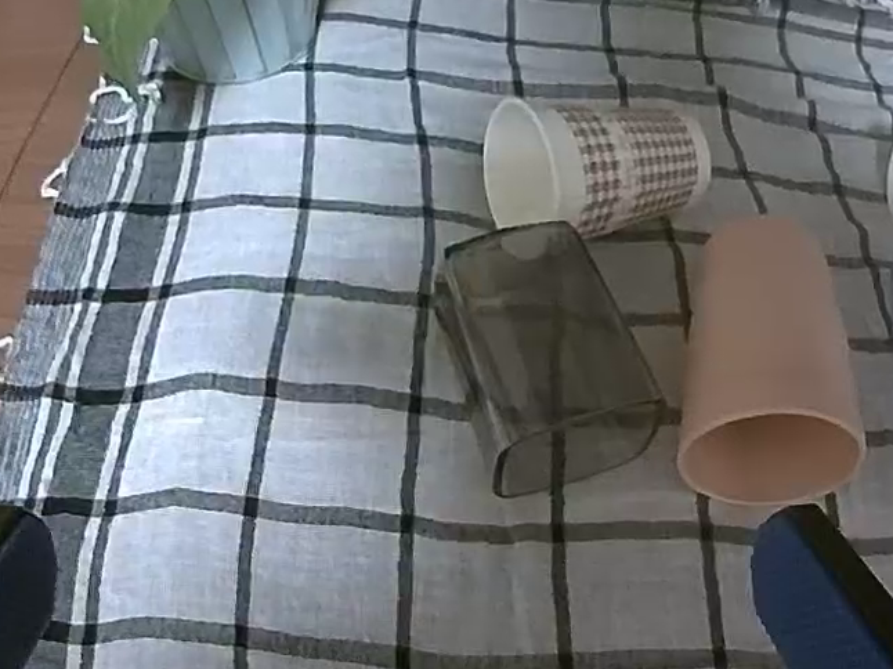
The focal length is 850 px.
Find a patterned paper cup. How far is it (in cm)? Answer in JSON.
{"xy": [593, 166], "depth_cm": 35.7}
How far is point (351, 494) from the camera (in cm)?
32.6
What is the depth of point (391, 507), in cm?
32.3
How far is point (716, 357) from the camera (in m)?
0.311
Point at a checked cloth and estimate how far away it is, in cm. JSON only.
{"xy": [358, 662], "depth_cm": 28.4}
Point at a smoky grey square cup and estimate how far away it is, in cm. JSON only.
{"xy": [546, 354], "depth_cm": 30.3}
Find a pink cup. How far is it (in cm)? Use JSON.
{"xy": [770, 375], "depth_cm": 28.8}
